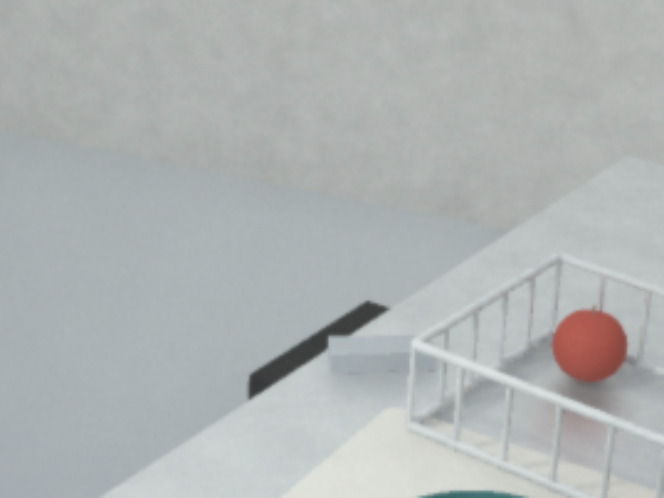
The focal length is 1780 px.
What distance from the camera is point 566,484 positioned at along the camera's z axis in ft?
4.79

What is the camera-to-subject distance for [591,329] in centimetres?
160.7

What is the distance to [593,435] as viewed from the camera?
155.7cm

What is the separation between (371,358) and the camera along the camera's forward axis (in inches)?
64.58

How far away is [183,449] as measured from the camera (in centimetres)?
151.5

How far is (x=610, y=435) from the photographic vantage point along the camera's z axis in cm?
140.7
